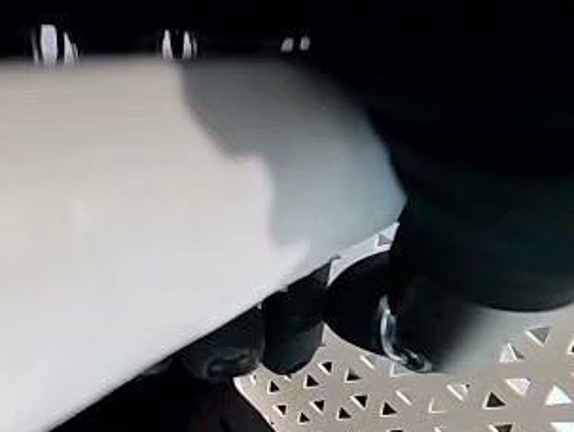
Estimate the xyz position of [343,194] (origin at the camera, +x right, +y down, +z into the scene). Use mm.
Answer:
(7, -3, 82)

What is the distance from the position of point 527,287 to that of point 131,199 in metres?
0.05

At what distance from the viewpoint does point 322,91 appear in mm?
78

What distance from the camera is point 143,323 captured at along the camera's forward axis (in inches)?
2.45

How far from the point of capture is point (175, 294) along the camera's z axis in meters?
0.07

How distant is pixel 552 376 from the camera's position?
0.19m

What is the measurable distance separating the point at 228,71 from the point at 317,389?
0.602 ft

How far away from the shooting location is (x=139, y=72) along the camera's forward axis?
6.3 centimetres

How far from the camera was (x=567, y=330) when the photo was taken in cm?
18.2

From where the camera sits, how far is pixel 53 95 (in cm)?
5.5

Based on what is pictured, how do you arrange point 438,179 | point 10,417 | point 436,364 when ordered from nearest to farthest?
point 10,417 < point 438,179 < point 436,364

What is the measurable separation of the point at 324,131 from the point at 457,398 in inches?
6.14

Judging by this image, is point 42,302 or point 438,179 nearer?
point 42,302

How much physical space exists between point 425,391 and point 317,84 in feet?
0.53

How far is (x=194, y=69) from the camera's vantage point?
0.223ft

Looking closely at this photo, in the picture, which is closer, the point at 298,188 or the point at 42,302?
the point at 42,302

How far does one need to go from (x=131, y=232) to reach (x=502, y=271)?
48 millimetres

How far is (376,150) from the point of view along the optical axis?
0.08 meters

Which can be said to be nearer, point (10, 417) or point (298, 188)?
point (10, 417)

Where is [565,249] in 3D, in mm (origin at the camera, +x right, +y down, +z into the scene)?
(31, 4, 73)

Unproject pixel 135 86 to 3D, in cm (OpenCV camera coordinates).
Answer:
(-1.6, -1.3, 6.1)

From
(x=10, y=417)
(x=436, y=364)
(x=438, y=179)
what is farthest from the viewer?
(x=436, y=364)

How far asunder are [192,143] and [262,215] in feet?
0.04
